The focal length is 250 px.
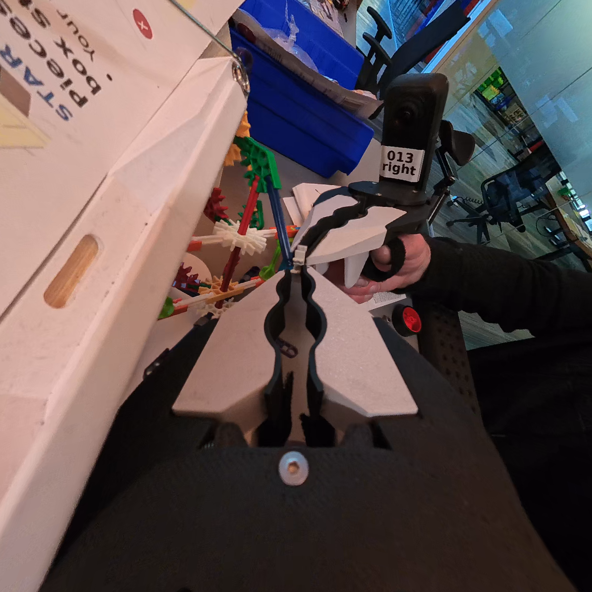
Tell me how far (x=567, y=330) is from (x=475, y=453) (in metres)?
0.462

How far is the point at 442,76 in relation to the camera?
0.184 metres

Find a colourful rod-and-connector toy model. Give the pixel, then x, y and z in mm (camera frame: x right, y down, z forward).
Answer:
(238,237), at (-36, -36, 154)

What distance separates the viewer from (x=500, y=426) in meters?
0.358

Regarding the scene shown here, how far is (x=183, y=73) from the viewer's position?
3.79 inches

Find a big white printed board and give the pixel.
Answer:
(96, 208)

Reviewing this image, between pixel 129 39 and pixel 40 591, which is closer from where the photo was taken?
pixel 40 591

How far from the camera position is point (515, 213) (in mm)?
2544

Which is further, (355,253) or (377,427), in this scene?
(355,253)

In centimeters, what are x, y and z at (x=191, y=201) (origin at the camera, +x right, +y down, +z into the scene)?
(-2.9, -2.6, 6.9)

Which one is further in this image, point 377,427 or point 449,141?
point 449,141

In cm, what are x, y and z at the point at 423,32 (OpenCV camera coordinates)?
(83.3, -172.3, 162.6)

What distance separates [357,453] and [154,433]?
0.154 feet

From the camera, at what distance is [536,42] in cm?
212.2

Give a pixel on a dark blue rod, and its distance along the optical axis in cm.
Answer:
(278, 221), 14.5 cm

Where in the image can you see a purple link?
(286, 347)

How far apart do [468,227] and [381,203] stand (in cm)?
347.2

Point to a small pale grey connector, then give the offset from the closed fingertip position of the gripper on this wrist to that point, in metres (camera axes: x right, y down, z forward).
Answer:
[299,256], offset (0.002, -0.008, -0.002)

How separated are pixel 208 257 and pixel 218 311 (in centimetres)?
9.0

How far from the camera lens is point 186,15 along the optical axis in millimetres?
99

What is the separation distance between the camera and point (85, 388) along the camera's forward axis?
0.140 feet

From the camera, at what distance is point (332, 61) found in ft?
1.401

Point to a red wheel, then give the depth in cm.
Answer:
(411, 320), 36.8 cm
